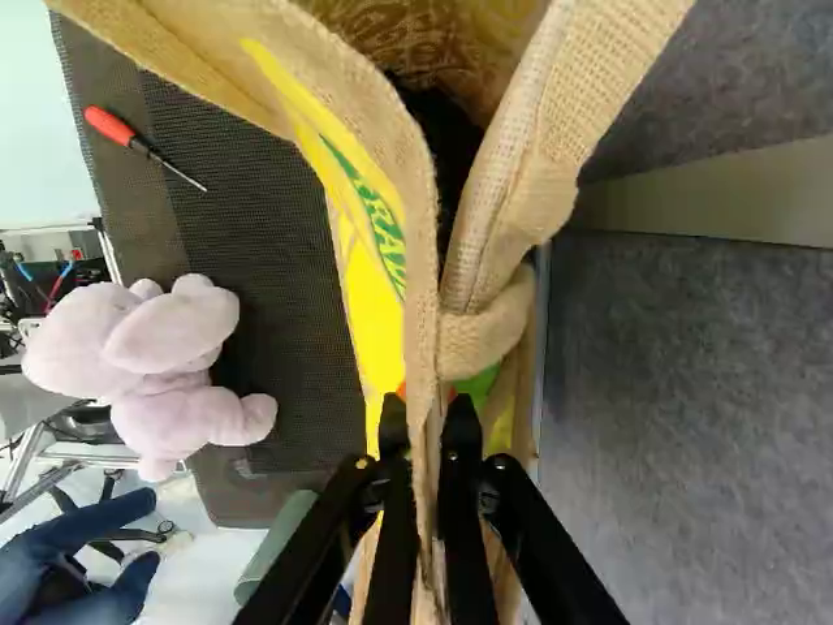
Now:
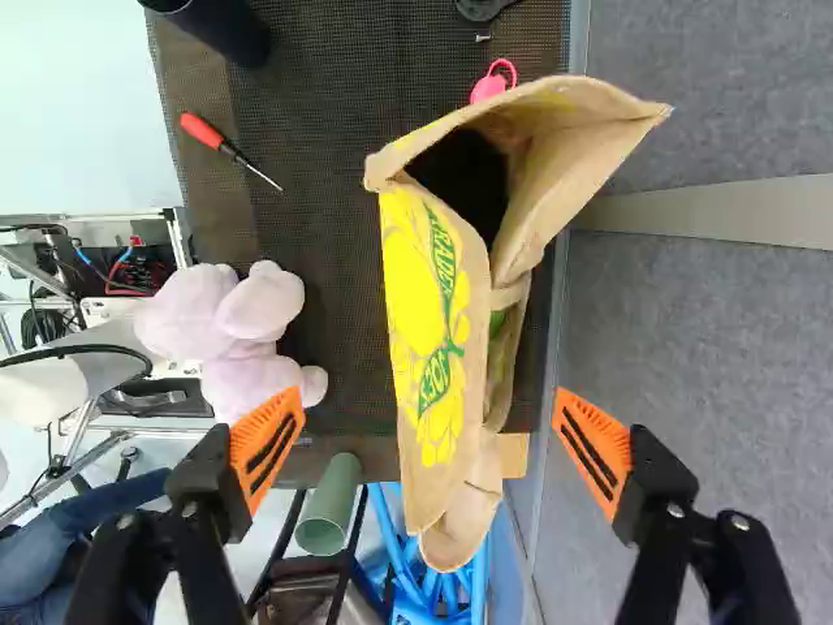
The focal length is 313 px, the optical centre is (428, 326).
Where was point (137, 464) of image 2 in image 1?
[120, 483]
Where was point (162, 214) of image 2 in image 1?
[91, 224]
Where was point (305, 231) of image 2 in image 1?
[237, 238]
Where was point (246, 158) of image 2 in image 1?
[162, 154]
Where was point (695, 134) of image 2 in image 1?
[711, 78]
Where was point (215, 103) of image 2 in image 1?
[125, 94]
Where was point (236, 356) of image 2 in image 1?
[149, 391]
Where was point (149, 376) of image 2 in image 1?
[94, 403]
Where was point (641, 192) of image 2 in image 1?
[634, 172]
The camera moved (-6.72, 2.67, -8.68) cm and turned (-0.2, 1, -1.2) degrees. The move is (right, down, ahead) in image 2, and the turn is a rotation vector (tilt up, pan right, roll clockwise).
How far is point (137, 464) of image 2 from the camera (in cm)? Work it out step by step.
In image 1: (120, 483)
Lens distortion: too large to triangulate
Depth ≈ 146.9 cm
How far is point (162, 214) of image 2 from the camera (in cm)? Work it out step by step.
In image 1: (91, 224)
Lens distortion: too large to triangulate
Depth ≈ 60.0 cm
